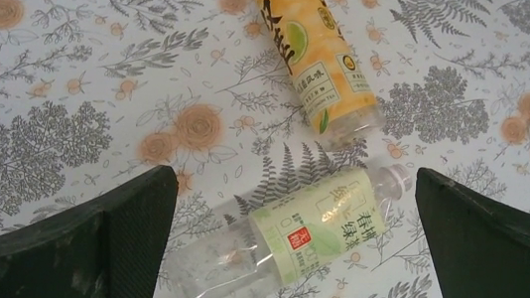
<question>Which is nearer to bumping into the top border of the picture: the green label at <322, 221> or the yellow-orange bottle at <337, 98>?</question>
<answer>the yellow-orange bottle</answer>
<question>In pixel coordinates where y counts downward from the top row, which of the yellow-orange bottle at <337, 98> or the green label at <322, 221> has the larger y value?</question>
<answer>the green label</answer>
